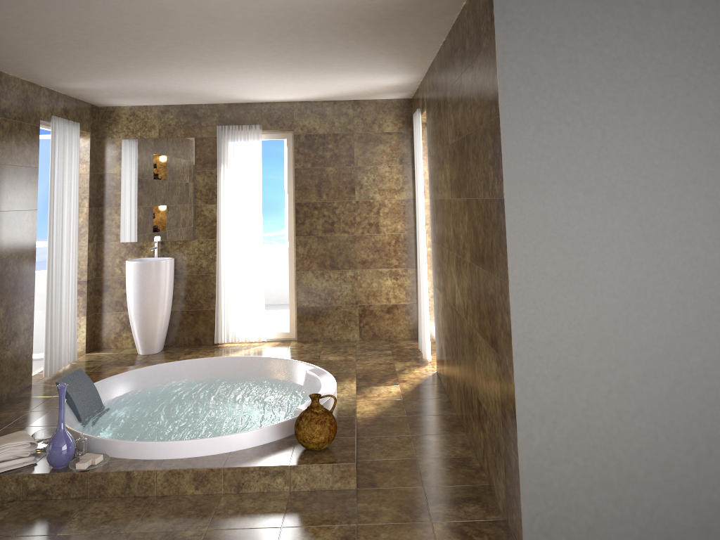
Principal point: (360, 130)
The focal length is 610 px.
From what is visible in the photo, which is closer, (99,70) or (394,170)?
(99,70)

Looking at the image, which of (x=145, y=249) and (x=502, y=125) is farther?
(x=145, y=249)

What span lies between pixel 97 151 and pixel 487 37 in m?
4.95

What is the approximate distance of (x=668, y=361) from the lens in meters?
2.52

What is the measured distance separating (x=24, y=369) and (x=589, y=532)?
440cm

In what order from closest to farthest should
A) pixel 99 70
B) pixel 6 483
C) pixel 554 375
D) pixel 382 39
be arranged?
pixel 554 375 → pixel 6 483 → pixel 382 39 → pixel 99 70

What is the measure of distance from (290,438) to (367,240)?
3031mm

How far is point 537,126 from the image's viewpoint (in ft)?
8.63

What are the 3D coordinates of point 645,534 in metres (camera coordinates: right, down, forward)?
(1.15, 1.63, 2.45)

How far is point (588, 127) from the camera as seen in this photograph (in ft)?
8.63

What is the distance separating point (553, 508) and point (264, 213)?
65.7 ft

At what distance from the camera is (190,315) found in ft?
20.5

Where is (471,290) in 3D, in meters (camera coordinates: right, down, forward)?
(0.62, 0.90, 3.40)

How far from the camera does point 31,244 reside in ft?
16.6

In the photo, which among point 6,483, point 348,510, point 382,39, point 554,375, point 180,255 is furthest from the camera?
point 180,255

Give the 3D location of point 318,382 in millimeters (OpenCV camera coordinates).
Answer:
(-291, 1758, 4230)

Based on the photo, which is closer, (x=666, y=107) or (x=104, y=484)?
(x=666, y=107)

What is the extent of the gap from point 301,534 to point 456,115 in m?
2.30

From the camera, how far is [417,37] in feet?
13.3

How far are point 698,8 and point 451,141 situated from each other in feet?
5.44

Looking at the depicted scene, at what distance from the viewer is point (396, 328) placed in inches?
246

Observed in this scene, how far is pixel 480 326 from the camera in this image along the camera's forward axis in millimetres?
3171

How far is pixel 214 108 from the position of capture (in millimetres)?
6484
